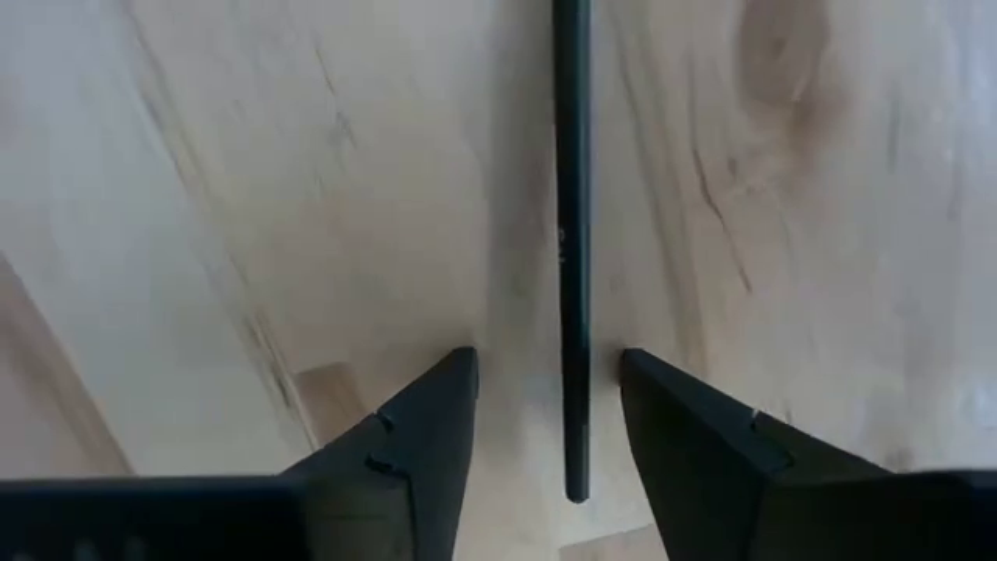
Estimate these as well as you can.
Query: what's the in-plane offset to the slim dark-handled brush at (572, 356) from the tool tip's line
In mm, please.
Result: 2 right, 9 up
